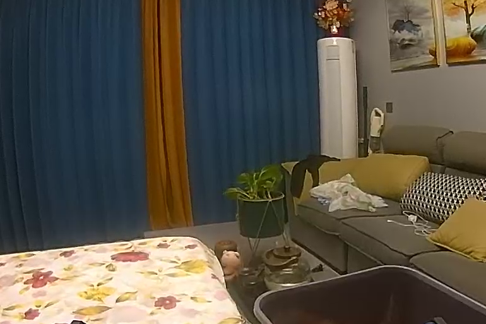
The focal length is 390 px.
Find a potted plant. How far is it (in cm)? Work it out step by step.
Position in the image: (259, 194)
Opposite edges: (237, 211), (284, 196)
Apparent span = √((284 - 237)² + (211 - 196)²) = 49 px
True span ≈ 19.1 cm
Distance = focal length × true span / apparent span = 390 × 19.1 / 49 = 152.0 cm
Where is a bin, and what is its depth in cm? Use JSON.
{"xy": [357, 323], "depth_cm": 49.8}
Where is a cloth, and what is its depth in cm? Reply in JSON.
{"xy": [339, 194], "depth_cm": 249.9}
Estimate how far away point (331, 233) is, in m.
2.367
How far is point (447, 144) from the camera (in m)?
2.351
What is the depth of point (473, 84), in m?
2.231
